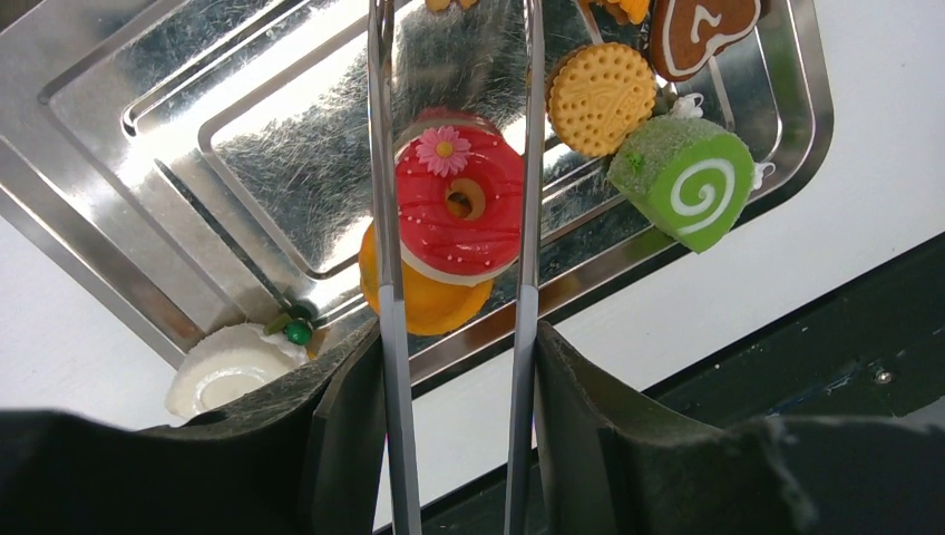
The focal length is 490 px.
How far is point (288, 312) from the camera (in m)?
0.25
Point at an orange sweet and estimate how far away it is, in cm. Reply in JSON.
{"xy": [441, 303], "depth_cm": 21.6}
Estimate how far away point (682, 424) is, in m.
0.07
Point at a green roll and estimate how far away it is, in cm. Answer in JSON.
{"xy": [680, 172], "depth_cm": 19.9}
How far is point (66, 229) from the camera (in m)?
0.22
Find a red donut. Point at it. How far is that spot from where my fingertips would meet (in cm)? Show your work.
Where the fingertips would meet: at (463, 326), depth: about 14.9 cm
Red donut: at (460, 167), depth: about 19.3 cm
Ahead = object depth - fingertip depth = 19.3 - 14.9 = 4.4 cm
Right of the fingertips: about -0.3 cm
Down from the fingertips: about -5.8 cm
Straight-line distance = sqrt(ahead^2 + right^2 + down^2) = sqrt(4.4^2 + (-0.3)^2 + (-5.8)^2) = 7.3 cm
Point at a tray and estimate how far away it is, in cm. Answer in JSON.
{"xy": [185, 161], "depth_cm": 21.6}
